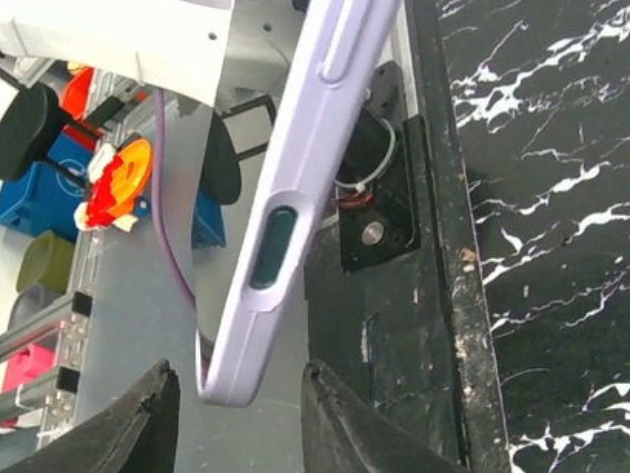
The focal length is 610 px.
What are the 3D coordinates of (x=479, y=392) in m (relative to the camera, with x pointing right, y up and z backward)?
(0.103, -0.098, -0.386)

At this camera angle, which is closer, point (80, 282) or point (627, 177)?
point (627, 177)

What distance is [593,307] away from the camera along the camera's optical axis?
1.192 ft

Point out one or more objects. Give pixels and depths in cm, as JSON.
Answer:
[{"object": "phone case", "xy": [327, 116], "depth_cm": 9.0}]

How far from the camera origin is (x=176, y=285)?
660 millimetres

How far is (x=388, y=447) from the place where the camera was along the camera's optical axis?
89mm

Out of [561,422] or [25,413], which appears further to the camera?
[25,413]

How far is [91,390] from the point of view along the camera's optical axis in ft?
2.291

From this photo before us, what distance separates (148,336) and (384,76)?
1.210ft

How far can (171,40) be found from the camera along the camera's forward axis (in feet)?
1.366

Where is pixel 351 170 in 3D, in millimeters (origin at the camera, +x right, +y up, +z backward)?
(29, 54, -515)

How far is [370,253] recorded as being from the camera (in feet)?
1.627

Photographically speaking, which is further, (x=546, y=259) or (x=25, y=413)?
(x=25, y=413)

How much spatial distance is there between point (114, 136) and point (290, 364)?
627mm

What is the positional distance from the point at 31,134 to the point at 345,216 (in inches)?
58.65

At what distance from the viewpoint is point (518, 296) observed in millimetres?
396

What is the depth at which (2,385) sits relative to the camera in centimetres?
85.8

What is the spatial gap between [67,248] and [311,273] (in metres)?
2.004
